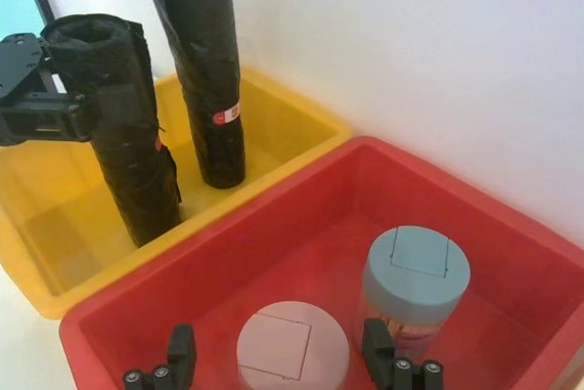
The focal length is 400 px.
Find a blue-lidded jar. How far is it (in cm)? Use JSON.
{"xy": [415, 268], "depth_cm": 19.5}
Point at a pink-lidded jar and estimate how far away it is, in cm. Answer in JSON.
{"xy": [293, 349], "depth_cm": 17.1}
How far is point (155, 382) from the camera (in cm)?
14.5
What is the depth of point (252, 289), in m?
0.29
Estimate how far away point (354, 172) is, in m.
0.30
